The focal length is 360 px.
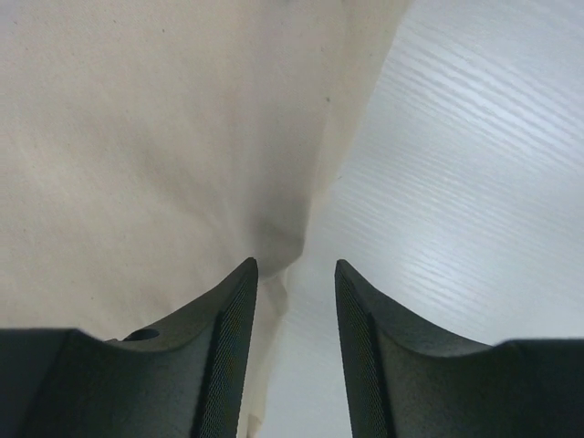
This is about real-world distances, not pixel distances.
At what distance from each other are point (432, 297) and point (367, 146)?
0.097m

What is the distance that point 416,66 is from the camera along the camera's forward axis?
0.606 ft

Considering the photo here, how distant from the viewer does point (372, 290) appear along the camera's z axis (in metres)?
0.108

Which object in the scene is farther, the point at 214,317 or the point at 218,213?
the point at 218,213

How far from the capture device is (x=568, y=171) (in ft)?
0.603

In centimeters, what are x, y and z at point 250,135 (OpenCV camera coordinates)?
(-2.2, -4.0, 16.7)

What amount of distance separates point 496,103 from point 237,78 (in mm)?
133

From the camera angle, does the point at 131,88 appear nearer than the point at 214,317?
No

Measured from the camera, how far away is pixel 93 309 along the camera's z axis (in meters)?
0.177

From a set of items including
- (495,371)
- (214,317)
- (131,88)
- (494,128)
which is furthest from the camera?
(494,128)

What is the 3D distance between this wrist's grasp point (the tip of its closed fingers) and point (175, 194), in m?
0.069

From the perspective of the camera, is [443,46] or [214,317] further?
[443,46]

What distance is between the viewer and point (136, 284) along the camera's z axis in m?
0.178

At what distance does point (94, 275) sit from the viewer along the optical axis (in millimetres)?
175

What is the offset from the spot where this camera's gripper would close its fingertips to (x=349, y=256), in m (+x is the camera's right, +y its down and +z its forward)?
(0.032, 0.001, 0.065)

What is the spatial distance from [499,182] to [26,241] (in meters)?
0.242

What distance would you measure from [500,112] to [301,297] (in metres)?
0.153

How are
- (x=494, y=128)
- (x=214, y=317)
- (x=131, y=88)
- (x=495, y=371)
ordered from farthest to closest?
(x=494, y=128) > (x=131, y=88) > (x=214, y=317) > (x=495, y=371)

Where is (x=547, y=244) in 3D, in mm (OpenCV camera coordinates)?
(137, 12, 194)

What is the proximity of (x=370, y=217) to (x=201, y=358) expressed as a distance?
6.11 inches

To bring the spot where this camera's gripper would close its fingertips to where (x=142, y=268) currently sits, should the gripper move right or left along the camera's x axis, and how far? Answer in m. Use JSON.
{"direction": "left", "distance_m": 0.076}

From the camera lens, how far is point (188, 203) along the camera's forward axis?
17.0cm

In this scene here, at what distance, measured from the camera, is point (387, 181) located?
7.90 inches

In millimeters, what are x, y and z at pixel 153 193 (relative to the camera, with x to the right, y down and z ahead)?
(-69, -13, 168)

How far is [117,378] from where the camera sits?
1.69 inches

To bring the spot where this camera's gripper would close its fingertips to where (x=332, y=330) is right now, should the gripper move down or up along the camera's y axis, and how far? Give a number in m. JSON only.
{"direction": "down", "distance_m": 0.049}
